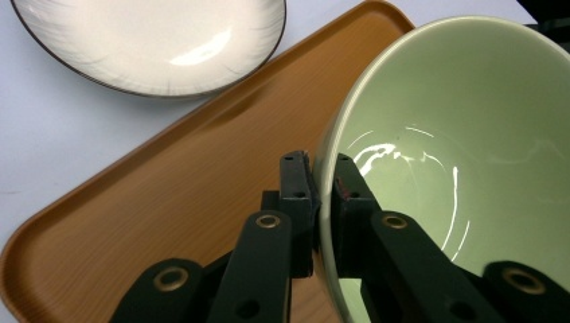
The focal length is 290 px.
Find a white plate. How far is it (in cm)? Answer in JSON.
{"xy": [152, 41], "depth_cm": 22.1}
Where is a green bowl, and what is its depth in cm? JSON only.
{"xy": [459, 154], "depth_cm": 17.2}
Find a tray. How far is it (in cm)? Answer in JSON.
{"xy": [175, 195], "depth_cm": 19.9}
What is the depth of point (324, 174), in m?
0.085
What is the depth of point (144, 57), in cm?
21.4
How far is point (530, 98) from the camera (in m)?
0.134
